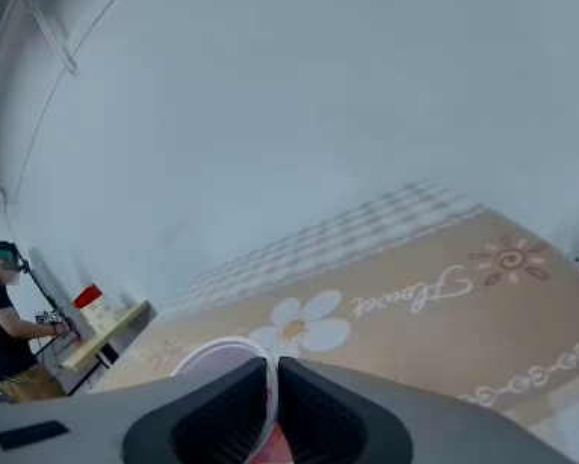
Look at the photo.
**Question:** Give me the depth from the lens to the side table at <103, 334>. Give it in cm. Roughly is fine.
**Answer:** 99 cm.

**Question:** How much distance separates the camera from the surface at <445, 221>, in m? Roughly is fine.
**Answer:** 0.40 m.

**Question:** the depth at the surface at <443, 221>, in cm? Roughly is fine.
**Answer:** 40 cm.

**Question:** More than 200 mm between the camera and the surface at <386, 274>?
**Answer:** Yes.

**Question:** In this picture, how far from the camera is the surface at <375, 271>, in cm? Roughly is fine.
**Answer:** 38 cm.

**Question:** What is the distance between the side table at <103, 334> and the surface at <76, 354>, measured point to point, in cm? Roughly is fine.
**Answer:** 22 cm.

